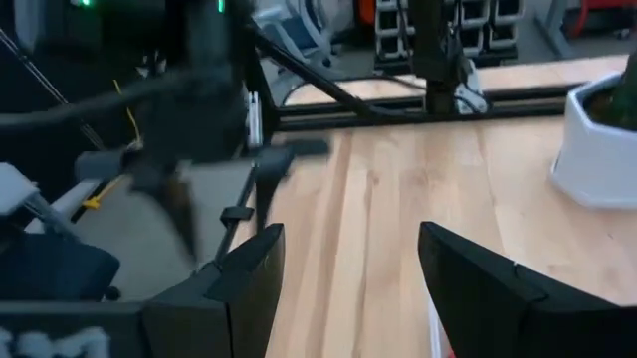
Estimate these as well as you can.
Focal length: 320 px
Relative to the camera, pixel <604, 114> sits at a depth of 0.405 m.
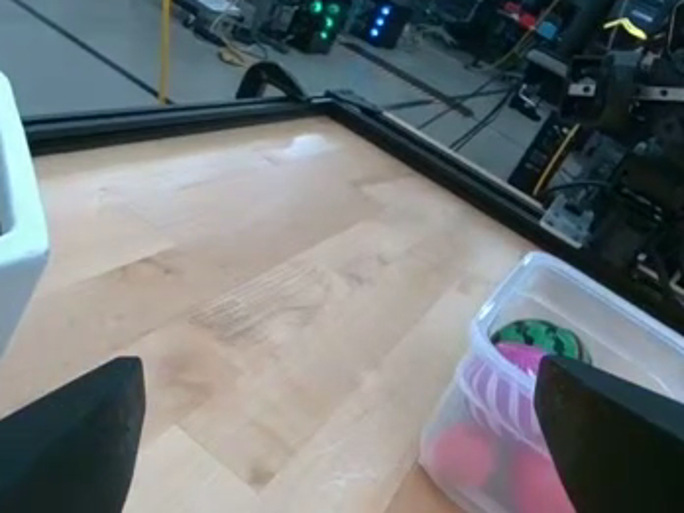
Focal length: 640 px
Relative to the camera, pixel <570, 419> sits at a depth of 0.099 m.
